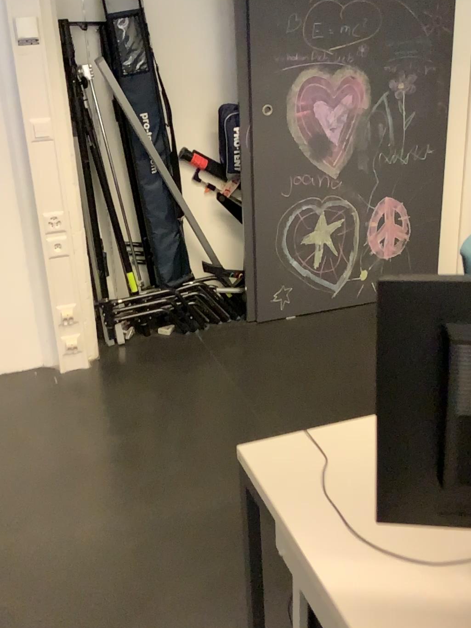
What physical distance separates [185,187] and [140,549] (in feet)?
6.30

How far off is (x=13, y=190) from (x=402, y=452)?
2.45 metres

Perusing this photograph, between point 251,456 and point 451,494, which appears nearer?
point 451,494

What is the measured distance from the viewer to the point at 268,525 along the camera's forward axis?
67.4 inches

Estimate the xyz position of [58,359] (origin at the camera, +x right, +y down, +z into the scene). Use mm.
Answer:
(-810, 208, 3340)

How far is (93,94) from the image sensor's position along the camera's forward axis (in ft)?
10.3

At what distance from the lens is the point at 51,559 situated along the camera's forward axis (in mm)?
2221

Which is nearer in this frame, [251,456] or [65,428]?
[251,456]

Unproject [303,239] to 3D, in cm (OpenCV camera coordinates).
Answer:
(33, -37, 359)

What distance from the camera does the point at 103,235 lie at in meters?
3.33

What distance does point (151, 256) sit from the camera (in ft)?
11.7

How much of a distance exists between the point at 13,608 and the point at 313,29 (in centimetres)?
256

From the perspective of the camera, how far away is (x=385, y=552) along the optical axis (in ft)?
3.80

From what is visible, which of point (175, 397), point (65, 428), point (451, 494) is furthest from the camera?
point (175, 397)

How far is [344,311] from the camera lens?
3.80 metres

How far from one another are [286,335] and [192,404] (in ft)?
2.46

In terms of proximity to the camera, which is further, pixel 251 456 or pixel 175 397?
pixel 175 397

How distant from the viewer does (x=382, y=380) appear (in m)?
0.93

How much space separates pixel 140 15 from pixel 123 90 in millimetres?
346

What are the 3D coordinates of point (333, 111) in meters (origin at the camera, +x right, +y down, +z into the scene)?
(0.46, -0.95, 3.39)

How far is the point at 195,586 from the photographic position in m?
2.11

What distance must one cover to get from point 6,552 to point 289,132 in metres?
2.12

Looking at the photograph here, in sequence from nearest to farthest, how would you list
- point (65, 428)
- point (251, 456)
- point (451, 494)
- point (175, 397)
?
point (451, 494) < point (251, 456) < point (65, 428) < point (175, 397)
